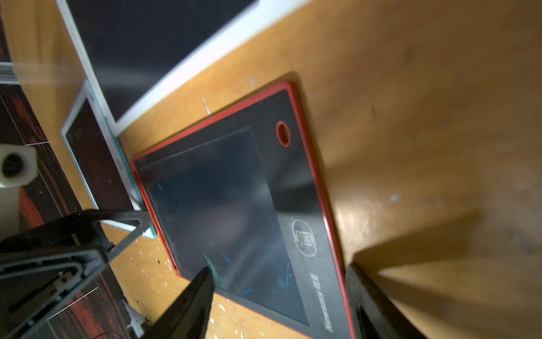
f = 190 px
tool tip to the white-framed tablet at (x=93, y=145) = 0.312 meters.
